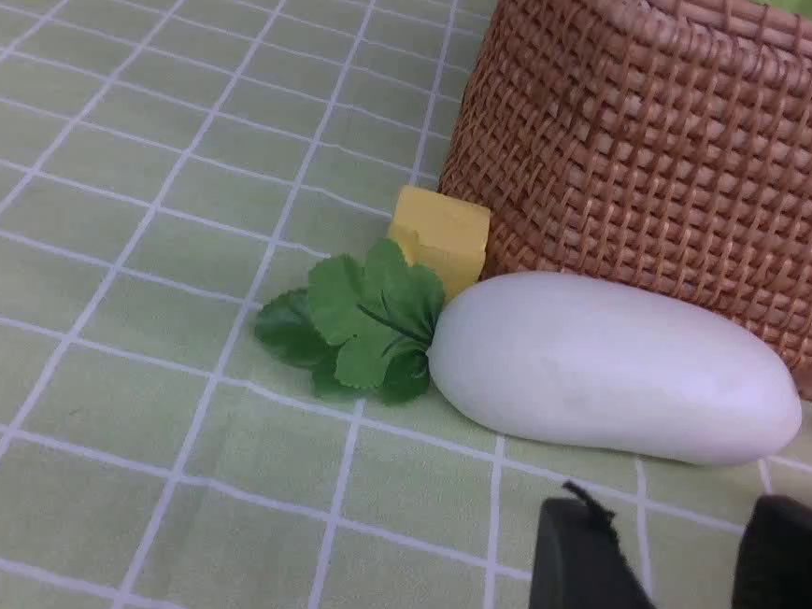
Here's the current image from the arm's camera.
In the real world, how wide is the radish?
Looks like 5.1 centimeters.
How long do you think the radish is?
11.4 centimeters or so.
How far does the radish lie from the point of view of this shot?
Approximately 24.4 centimeters.
